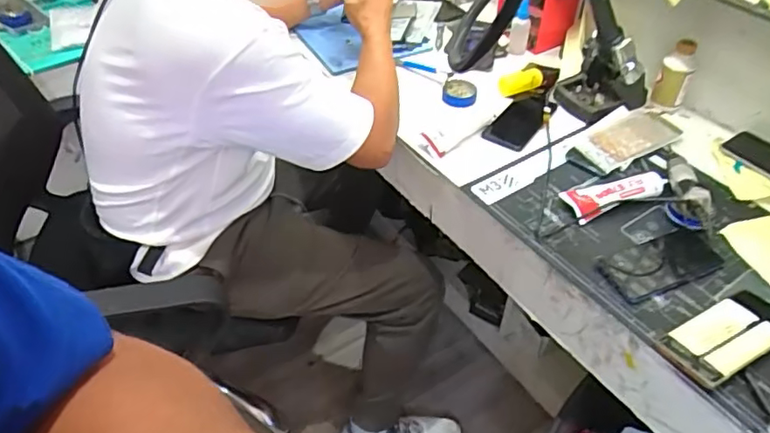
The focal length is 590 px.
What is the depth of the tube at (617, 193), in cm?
83.7
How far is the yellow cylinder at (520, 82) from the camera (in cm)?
106.2
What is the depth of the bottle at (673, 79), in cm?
97.7
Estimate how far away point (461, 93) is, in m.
1.026
